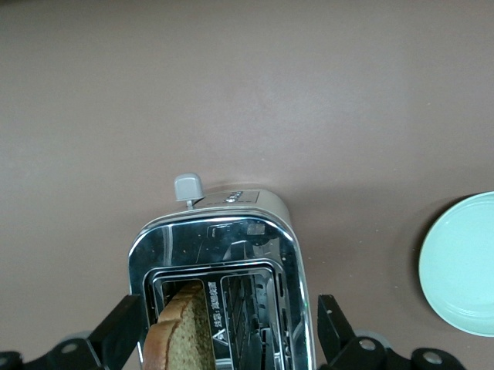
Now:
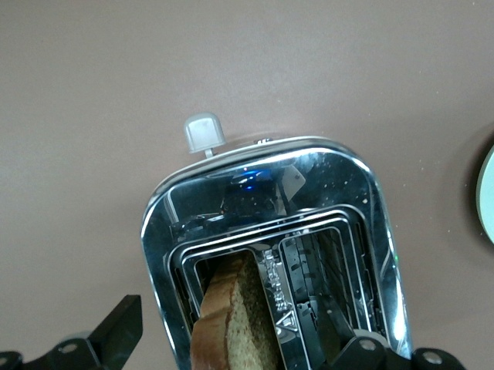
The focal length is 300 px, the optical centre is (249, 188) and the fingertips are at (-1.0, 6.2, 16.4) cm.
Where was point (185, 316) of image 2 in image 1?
[150, 320]
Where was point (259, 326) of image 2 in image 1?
[207, 338]
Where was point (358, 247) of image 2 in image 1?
[278, 290]
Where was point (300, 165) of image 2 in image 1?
[241, 227]
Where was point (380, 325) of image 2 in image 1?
[288, 353]
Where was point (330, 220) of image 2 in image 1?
[259, 268]
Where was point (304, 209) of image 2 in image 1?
[241, 257]
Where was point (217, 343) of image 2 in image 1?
[162, 341]
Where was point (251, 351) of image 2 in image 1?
[192, 355]
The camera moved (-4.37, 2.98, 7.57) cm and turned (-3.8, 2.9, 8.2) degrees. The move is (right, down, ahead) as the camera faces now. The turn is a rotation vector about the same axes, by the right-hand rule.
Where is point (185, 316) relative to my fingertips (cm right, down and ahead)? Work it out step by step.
Match in image 1: (150, 320)
Lens distortion: small
Without the rotation = (150, 320) rotated by (3.8, -2.9, -8.2) degrees = (154, 312)
Shift in x = 154 − 185 = -31 px
Pixels from centre = 154 − 249 = -95 px
Depth = (focal length × move right − pixels from centre × move ahead) ÷ shift = (300 × (-4.37) − (-95) × 7.57) ÷ (-31) = (-1311 − (-719.15)) ÷ (-31) = -591.85 ÷ (-31) = 19.1 cm
Right of the camera = (x − centre x) × depth ÷ focal length = (185 − 249) × 19.1 ÷ 300 = -4.1 cm
Down from the camera = (y − centre y) × depth ÷ focal length = (316 − 188) × 19.1 ÷ 300 = 8.1 cm
From the fingertips = (right, down, depth) − fingertips = (-4.1, 8.1, 19.1) − (-1.0, 6.2, 16.4) = (-3.1, 1.9, 2.7) cm
Between the fingers? no
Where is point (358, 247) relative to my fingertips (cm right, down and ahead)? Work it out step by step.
Match in image 1: (278, 290)
Lens distortion: small
Without the rotation = (278, 290) rotated by (3.8, -2.9, -8.2) degrees = (275, 264)
Shift in x = 275 − 358 = -83 px
Pixels from centre = 275 − 249 = 26 px
Depth = (focal length × move right − pixels from centre × move ahead) ÷ shift = (300 × (-4.37) − 26 × 7.57) ÷ (-83) = (-1311 − 196.82) ÷ (-83) = -1507.82 ÷ (-83) = 18.2 cm
Right of the camera = (x − centre x) × depth ÷ focal length = (358 − 249) × 18.2 ÷ 300 = 6.6 cm
Down from the camera = (y − centre y) × depth ÷ focal length = (247 − 188) × 18.2 ÷ 300 = 3.6 cm
From the fingertips = (right, down, depth) − fingertips = (6.6, 3.6, 18.2) − (-1.0, 6.2, 16.4) = (7.6, -2.6, 1.8) cm
Between the fingers? no
